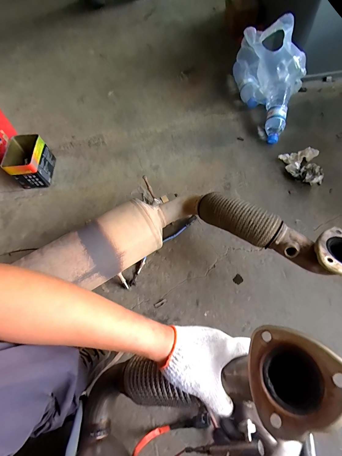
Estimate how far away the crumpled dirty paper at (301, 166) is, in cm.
74.7
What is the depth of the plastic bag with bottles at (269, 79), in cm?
81.3
